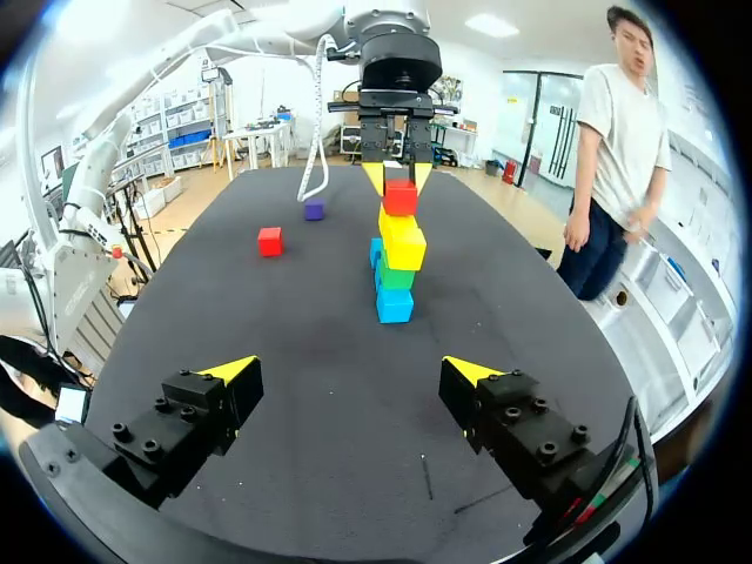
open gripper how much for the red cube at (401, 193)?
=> 3.3 cm
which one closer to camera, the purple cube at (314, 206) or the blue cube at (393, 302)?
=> the blue cube
